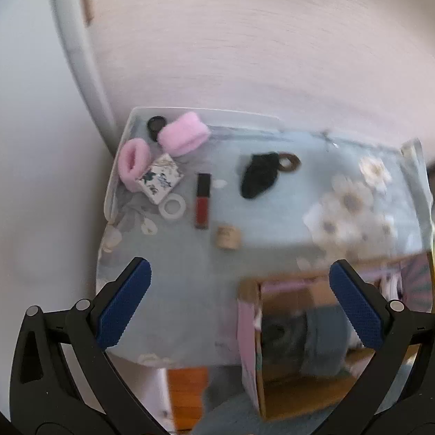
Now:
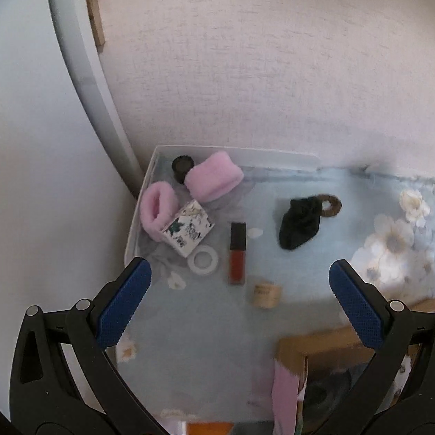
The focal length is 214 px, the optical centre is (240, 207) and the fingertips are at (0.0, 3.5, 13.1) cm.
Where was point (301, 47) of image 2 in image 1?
[266, 23]
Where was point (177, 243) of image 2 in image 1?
[150, 191]
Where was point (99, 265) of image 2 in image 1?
[81, 216]
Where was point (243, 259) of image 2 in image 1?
[208, 206]
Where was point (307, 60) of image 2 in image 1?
[272, 34]
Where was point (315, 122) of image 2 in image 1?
[278, 89]
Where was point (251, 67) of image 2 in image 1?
[221, 39]
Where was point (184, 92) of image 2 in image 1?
[161, 60]
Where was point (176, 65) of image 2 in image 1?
[155, 37]
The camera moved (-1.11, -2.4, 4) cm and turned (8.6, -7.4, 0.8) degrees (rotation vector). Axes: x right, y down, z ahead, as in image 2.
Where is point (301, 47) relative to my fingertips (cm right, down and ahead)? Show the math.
Same point in image 1: (266, 23)
Lens distortion: too large to triangulate
Estimated depth ≈ 19.4 cm
Right of the camera ≈ 7.3 cm
Down from the camera ≈ -19.1 cm
Offset = (right, down, depth) - fingertips = (7.3, -19.1, 19.4) - (0.0, 3.5, 13.1) = (7.3, -22.6, 6.3) cm
Between the fingers? no
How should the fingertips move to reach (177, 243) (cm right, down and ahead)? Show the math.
Same point in image 1: (150, 191)
Lens distortion: too large to triangulate
Estimated depth ≈ 26.9 cm
Right of the camera ≈ -8.1 cm
Down from the camera ≈ 4.7 cm
Offset = (right, down, depth) - fingertips = (-8.1, 4.7, 26.9) - (0.0, 3.5, 13.1) = (-8.1, 1.2, 13.8) cm
Between the fingers? no
